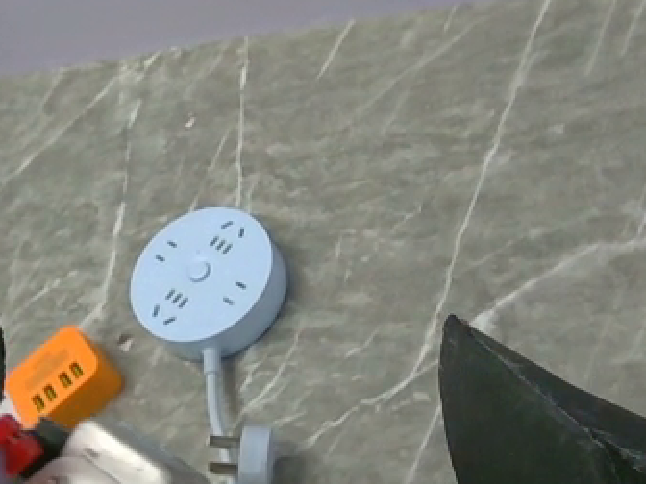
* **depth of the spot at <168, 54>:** 66 centimeters.
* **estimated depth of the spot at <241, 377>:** 47 centimeters.
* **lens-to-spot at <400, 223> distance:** 50 centimeters.
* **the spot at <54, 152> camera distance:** 64 centimeters.
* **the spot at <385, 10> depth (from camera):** 61 centimeters.
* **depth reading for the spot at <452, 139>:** 52 centimeters.
